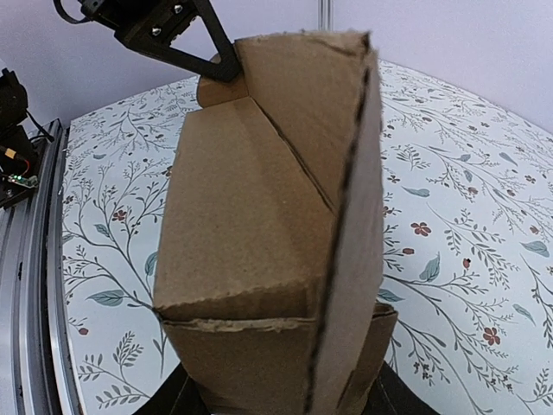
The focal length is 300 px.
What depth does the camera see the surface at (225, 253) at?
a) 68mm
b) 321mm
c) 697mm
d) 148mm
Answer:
a
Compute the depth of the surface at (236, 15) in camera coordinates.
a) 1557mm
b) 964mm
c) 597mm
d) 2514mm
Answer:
c
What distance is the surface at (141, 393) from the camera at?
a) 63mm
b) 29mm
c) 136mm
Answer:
c
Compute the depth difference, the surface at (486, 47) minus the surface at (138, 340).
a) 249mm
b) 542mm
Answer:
a
